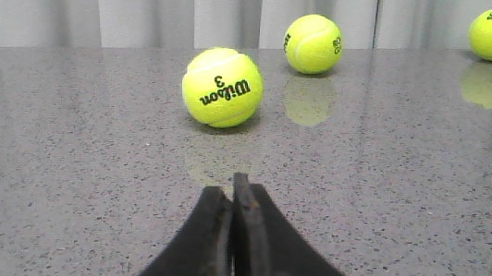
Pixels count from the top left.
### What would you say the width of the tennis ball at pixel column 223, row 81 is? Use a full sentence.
The tennis ball at pixel column 223, row 81 measures 0.068 m across.

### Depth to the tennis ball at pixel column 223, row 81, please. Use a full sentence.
The distance from the camera to the tennis ball at pixel column 223, row 81 is 0.374 m.

